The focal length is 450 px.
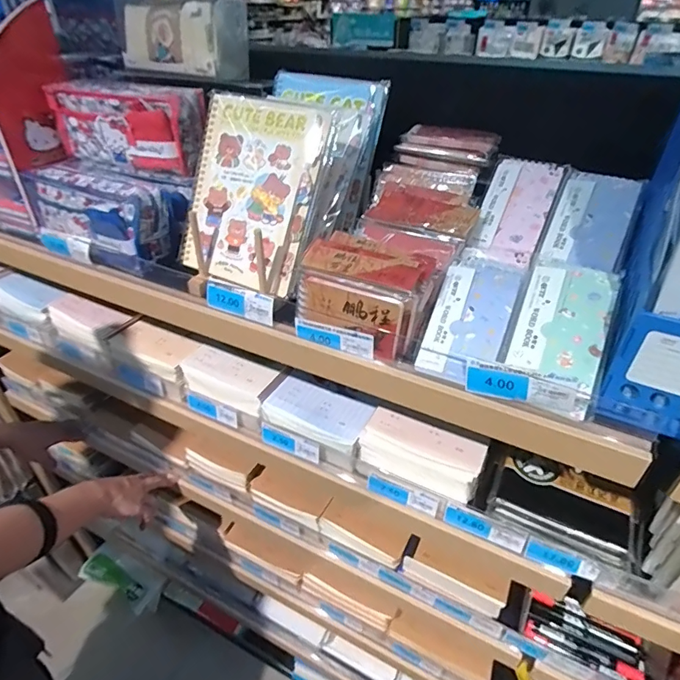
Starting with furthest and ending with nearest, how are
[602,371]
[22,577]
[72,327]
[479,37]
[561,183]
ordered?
[479,37] > [22,577] > [72,327] > [561,183] > [602,371]

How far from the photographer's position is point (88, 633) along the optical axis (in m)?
1.490

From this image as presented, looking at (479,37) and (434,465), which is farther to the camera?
(479,37)

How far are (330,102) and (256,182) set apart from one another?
0.171 metres

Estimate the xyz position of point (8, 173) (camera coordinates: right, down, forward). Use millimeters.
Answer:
(-489, -245, 665)

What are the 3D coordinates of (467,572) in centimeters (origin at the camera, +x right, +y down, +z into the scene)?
(18.9, 34.5, 67.0)

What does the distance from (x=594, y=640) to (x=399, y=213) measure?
64.2 centimetres

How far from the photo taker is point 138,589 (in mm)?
1385

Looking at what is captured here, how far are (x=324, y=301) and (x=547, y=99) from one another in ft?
1.384

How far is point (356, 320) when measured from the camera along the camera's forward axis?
470mm

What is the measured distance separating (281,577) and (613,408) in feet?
2.586

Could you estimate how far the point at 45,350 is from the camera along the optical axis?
0.855 meters

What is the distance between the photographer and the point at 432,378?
1.497ft

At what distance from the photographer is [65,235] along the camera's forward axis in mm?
646

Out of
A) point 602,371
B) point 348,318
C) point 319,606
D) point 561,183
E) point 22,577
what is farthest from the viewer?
point 22,577

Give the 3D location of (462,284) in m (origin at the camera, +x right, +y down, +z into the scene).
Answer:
(0.130, -0.059, 0.478)

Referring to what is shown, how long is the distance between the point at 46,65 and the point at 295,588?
1.029 meters

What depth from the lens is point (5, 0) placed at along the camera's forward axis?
1.944 feet

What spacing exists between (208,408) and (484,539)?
0.431 metres

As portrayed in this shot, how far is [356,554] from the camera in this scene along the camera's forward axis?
0.734m

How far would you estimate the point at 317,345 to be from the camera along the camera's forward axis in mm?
509

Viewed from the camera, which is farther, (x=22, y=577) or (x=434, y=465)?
(x=22, y=577)

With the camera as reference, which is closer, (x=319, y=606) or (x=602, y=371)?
(x=602, y=371)
